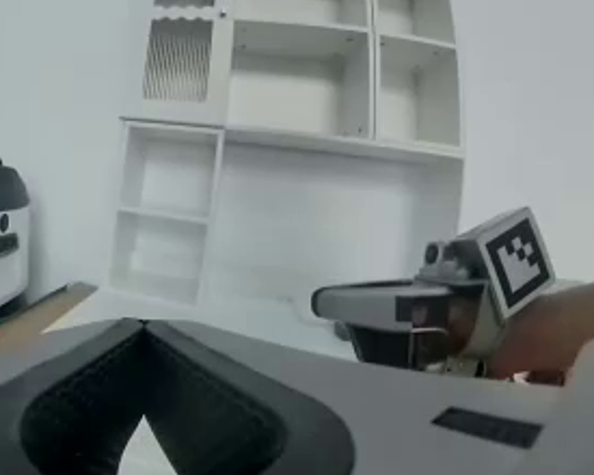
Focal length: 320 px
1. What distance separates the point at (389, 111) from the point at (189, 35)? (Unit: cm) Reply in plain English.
As the crow flies, the point at (389, 111) to the point at (189, 35) is 75.2 centimetres.
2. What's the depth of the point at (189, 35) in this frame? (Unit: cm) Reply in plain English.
In camera coordinates, the point at (189, 35) has a depth of 76.4 centimetres.
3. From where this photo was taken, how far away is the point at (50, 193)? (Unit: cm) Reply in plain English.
From where the picture was taken, the point at (50, 193) is about 97.0 centimetres away.
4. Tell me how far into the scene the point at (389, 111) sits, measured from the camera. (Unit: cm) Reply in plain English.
Seen from the camera, the point at (389, 111) lies at a depth of 118.2 centimetres.
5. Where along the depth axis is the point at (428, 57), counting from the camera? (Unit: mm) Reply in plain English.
From the lens, the point at (428, 57) is about 1030 millimetres away.
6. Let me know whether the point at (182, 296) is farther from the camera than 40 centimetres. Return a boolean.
true
